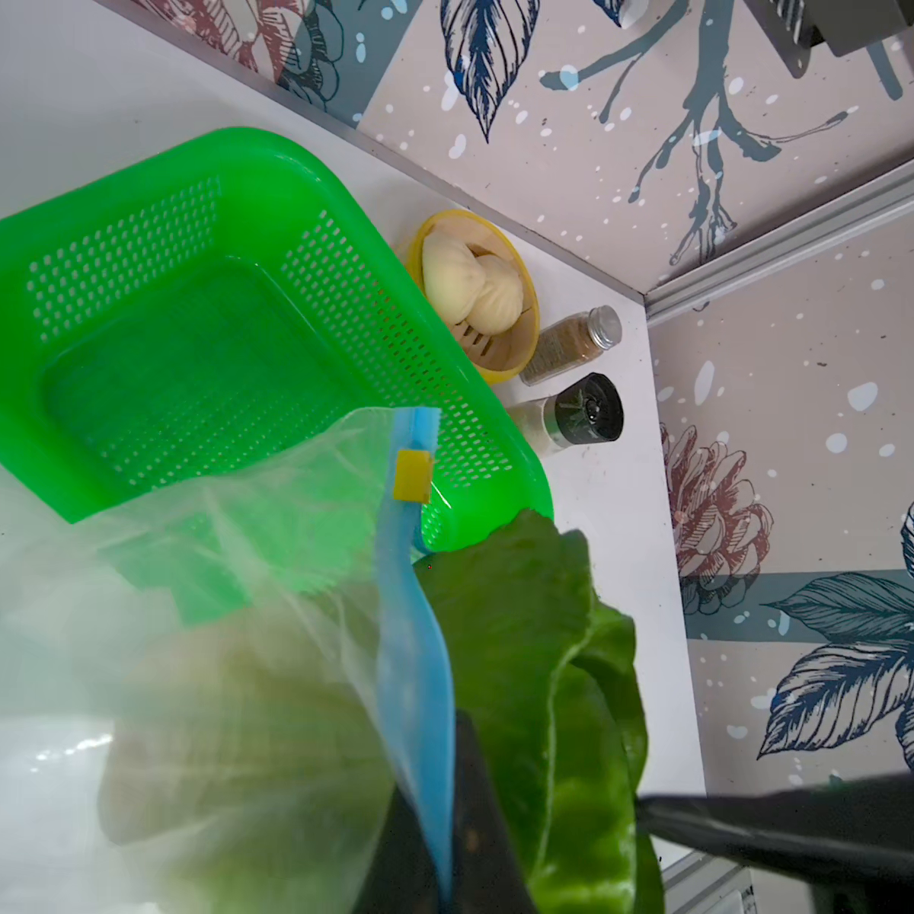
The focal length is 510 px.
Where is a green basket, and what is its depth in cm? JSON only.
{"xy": [161, 325], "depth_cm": 36.8}
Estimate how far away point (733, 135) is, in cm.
61.9
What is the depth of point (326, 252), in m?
0.40
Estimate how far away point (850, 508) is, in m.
0.65
